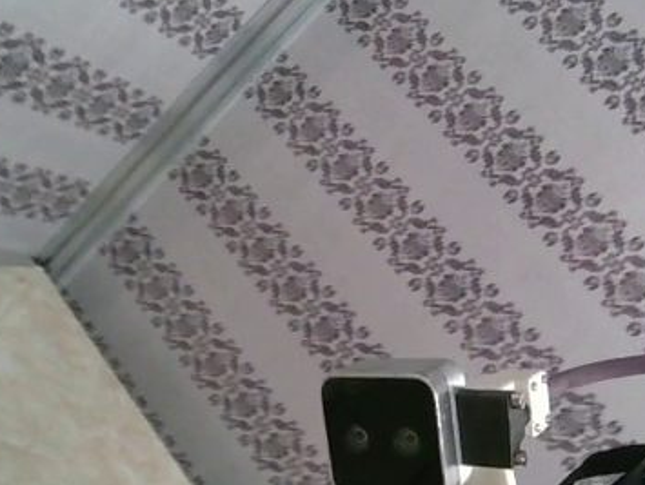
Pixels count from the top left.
The spot at pixel (133, 77) is at a depth of 779 mm.
Looking through the camera, the spot at pixel (240, 157) is about 847 mm away.
Comparing the spot at pixel (315, 40) with the spot at pixel (471, 444), the nearer to the camera is the spot at pixel (471, 444).
The spot at pixel (251, 215) sits 835 mm from the camera.
The camera is separated from the spot at pixel (591, 171) by 699 mm.
The z-distance from the camera to the spot at pixel (95, 367) is 785 mm.
As the crow flies, the spot at pixel (591, 171) to the spot at pixel (471, 444) is 551 mm.
